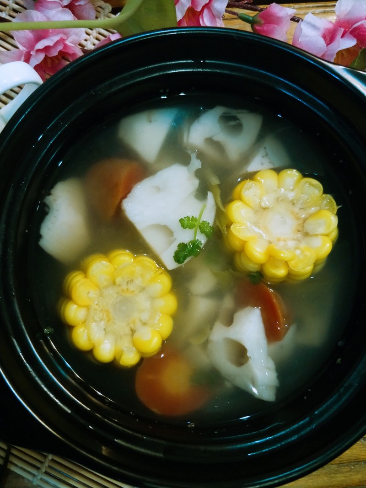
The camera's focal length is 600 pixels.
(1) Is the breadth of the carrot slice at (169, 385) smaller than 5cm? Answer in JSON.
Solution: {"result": true}
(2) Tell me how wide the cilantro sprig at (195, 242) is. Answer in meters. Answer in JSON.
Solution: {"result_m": 0.013}
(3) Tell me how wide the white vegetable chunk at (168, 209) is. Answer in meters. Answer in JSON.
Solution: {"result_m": 0.038}
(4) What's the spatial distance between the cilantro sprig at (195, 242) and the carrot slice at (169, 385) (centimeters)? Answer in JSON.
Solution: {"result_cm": 5.9}
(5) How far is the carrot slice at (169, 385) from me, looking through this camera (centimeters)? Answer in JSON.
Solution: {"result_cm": 24.7}
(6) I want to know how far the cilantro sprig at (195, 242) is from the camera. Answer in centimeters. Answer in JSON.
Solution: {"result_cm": 24.6}
